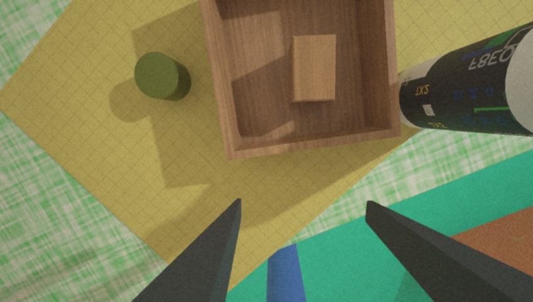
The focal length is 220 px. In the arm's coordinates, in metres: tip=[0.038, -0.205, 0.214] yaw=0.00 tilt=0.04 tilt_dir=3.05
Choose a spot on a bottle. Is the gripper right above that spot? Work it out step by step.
Bottle: pixel (474, 87)
Where the gripper would land: (288, 164)
Error right in the picture ≈ 0.100 m
Error up in the picture ≈ 0.070 m
Picture right, in the arm's axes = (cos(yaw), sin(yaw)) = (cos(0.00), sin(0.00)) = (1.000, 0.000)
Picture up, in the arm's axes = (-sin(yaw), cos(yaw)) = (0.000, 1.000)
Move = error right × picture right + error up × picture up = 0.100 × (1.000, 0.000) + 0.070 × (0.000, 1.000) = (0.100, 0.070) m
Target = tip + move = (0.038, -0.205) + (0.100, 0.070) = (0.138, -0.135) m
Length of the move = √(0.100² + 0.070²) = 0.122 m
Lined up (within 0.02 m)? 0.122 ≥ 0.02, so no
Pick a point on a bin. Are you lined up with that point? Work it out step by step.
Bin: pixel (263, 73)
Where the gripper would land: (288, 164)
Error right in the picture ≈ -0.029 m
Error up in the picture ≈ 0.093 m
Picture right, in the arm's axes = (cos(yaw), sin(yaw)) = (cos(0.00), sin(0.00)) = (1.000, 0.000)
Picture up, in the arm's axes = (-sin(yaw), cos(yaw)) = (0.000, 1.000)
Move = error right × picture right + error up × picture up = -0.029 × (1.000, 0.000) + 0.093 × (0.000, 1.000) = (-0.029, 0.093) m
Target = tip + move = (0.038, -0.205) + (-0.029, 0.093) = (0.009, -0.112) m
Length of the move = √((-0.029)² + 0.093²) = 0.097 m
Lined up (within 0.02 m)? 0.097 ≥ 0.02, so no
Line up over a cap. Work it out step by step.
Cap: pixel (162, 77)
Where the gripper would land: (288, 164)
Error right in the picture ≈ -0.117 m
Error up in the picture ≈ 0.083 m
Picture right, in the arm's axes = (cos(yaw), sin(yaw)) = (cos(0.00), sin(0.00)) = (1.000, 0.000)
Picture up, in the arm's axes = (-sin(yaw), cos(yaw)) = (0.000, 1.000)
Move = error right × picture right + error up × picture up = -0.117 × (1.000, 0.000) + 0.083 × (0.000, 1.000) = (-0.117, 0.083) m
Target = tip + move = (0.038, -0.205) + (-0.117, 0.083) = (-0.079, -0.122) m
Length of the move = √((-0.117)² + 0.083²) = 0.143 m
Already lined up (within 0.02 m)? 0.143 ≥ 0.02, so no
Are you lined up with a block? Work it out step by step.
Block: pixel (312, 69)
Where the gripper would land: (288, 164)
Error right in the picture ≈ 0.012 m
Error up in the picture ≈ 0.088 m
Picture right, in the arm's axes = (cos(yaw), sin(yaw)) = (cos(0.00), sin(0.00)) = (1.000, 0.000)
Picture up, in the arm's axes = (-sin(yaw), cos(yaw)) = (0.000, 1.000)
Move = error right × picture right + error up × picture up = 0.012 × (1.000, 0.000) + 0.088 × (0.000, 1.000) = (0.012, 0.088) m
Target = tip + move = (0.038, -0.205) + (0.012, 0.088) = (0.050, -0.117) m
Length of the move = √(0.012² + 0.088²) = 0.089 m
Lined up (within 0.02 m)? 0.089 ≥ 0.02, so no
